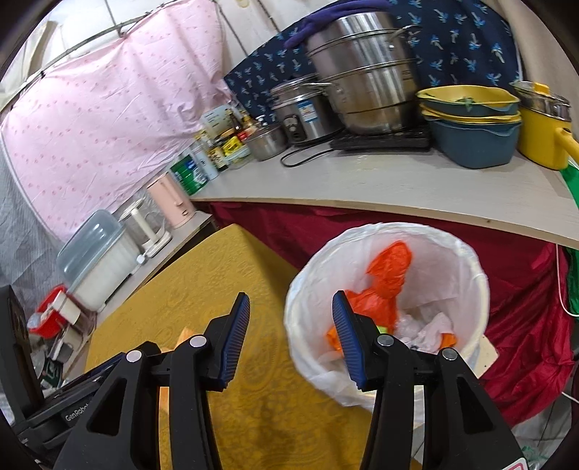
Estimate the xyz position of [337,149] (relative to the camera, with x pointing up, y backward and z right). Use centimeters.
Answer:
(25.8, -57.5, 12.9)

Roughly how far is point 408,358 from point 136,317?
0.63 m

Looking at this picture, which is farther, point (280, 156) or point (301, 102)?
point (280, 156)

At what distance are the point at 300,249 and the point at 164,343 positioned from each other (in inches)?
23.88

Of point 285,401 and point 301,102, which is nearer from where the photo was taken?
point 285,401

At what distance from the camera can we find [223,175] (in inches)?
40.91

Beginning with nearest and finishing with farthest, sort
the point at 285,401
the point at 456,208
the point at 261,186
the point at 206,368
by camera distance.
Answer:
the point at 206,368
the point at 285,401
the point at 456,208
the point at 261,186

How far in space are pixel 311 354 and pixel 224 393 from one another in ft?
0.44

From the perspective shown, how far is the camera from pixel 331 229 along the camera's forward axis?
2.146 feet

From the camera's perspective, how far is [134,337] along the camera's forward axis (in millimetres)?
410

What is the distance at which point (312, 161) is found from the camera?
0.64m

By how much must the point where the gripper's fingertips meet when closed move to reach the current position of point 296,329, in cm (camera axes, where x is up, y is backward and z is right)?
(-6.9, -13.0, 0.6)

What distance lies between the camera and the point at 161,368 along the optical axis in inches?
2.58

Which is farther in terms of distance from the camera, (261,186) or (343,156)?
(261,186)

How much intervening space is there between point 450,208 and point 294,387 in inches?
12.75

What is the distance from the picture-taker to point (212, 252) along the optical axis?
544 millimetres

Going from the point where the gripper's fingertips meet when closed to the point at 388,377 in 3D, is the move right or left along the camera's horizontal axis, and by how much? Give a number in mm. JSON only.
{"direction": "right", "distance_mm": 30}

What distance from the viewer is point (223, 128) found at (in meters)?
1.15

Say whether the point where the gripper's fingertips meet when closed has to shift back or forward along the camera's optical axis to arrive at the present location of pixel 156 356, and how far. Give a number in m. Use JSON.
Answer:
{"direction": "back", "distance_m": 0.059}

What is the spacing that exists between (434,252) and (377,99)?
1.197 feet

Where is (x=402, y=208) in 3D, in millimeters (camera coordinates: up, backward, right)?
(56, -327, 179)

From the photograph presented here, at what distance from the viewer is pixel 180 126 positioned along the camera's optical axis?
3.280ft

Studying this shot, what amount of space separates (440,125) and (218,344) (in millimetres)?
465

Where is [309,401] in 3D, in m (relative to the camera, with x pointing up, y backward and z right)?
(-0.171, -0.197, 0.020)

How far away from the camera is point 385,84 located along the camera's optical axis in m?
0.38

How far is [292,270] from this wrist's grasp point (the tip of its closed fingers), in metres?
0.58

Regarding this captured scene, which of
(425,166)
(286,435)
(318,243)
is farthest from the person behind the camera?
(318,243)
